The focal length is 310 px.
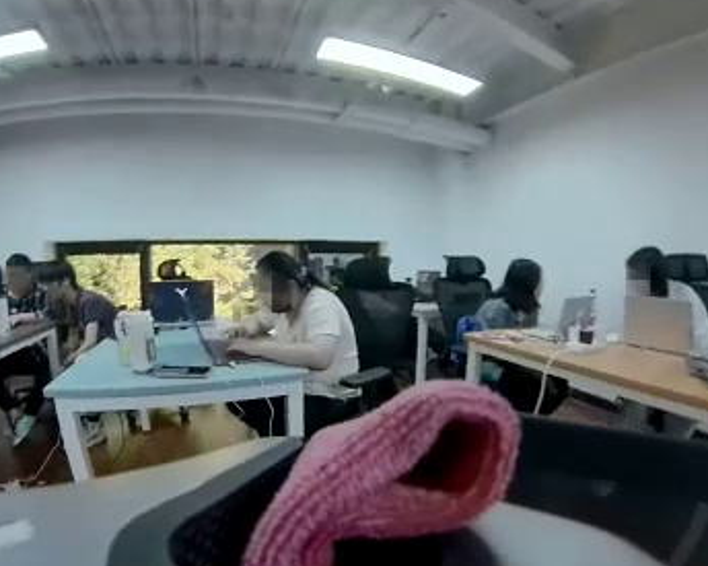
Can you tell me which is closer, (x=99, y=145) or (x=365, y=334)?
(x=365, y=334)

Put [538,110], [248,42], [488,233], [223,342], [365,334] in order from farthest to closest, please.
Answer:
[488,233], [538,110], [248,42], [365,334], [223,342]

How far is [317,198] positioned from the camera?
10.117 feet

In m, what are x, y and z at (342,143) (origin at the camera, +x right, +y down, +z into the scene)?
(-0.097, -1.475, 3.121)

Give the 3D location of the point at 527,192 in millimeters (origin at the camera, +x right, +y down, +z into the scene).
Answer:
(1562, -804, 2595)

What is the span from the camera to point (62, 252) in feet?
7.148

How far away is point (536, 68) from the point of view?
221.7 cm

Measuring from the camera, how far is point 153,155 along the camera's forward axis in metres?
2.417

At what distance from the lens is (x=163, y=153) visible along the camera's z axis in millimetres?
2453

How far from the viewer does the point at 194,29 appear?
5.735 feet

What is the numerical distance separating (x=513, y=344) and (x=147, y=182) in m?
3.080

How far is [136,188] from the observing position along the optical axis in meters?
2.398

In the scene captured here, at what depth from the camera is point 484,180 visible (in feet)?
9.971

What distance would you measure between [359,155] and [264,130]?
1.020 metres

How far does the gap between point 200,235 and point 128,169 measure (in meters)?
0.941

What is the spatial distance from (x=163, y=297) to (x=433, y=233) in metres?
3.014

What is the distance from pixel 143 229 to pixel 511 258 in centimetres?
345.3

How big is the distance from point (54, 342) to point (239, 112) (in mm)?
2108

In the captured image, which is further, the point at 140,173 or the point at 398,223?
the point at 398,223

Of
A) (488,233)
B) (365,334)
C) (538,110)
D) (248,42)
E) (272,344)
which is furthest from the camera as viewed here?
(488,233)

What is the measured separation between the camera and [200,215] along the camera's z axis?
267.1cm

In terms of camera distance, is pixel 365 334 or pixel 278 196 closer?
pixel 365 334

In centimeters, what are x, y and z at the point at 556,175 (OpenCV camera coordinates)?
(168.7, -87.7, 231.8)
